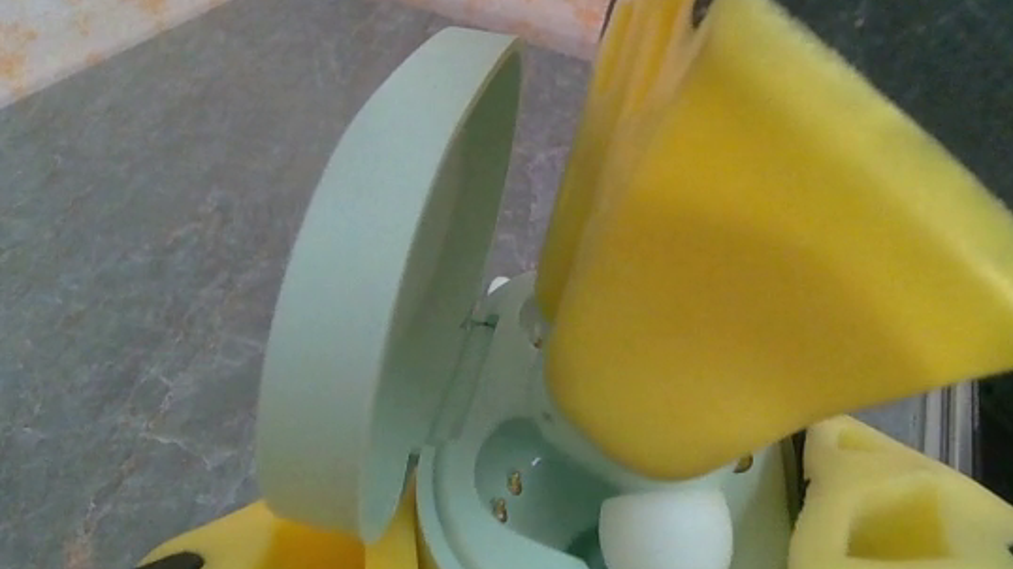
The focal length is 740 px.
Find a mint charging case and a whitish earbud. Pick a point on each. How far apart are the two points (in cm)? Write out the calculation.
Mint charging case: pixel (494, 536), depth ≈ 6.5 cm
Whitish earbud: pixel (661, 549), depth ≈ 6.3 cm
Offset across the image ≈ 1.5 cm
Depth offset = 6.5 − 6.3 = 0.2 cm
Total distance = √(offset across the image² + depth offset²) = √(1.5² + 0.2²) = 1.5 cm
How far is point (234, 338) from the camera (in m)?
0.436
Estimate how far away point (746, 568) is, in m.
0.067
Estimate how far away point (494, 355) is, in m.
0.086
